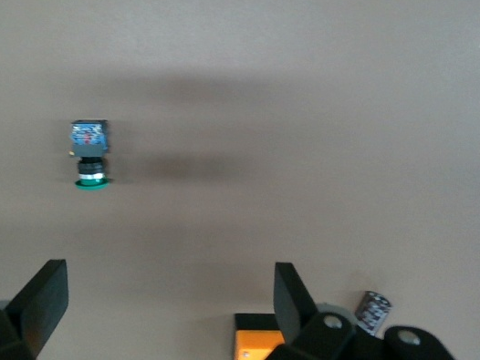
How much left-right adjustment before the fingers are lined up with the green-capped button at pixel (90, 155) (centimeters)?
Left 10.7 centimetres.
How much left-right adjustment before the fingers are lined up with the orange block at pixel (259, 344) (centimeters)?
Right 9.0 centimetres.
Which direction, up or down in its own view, must the hand go to point right at the orange block at pixel (259, 344)?
Down.
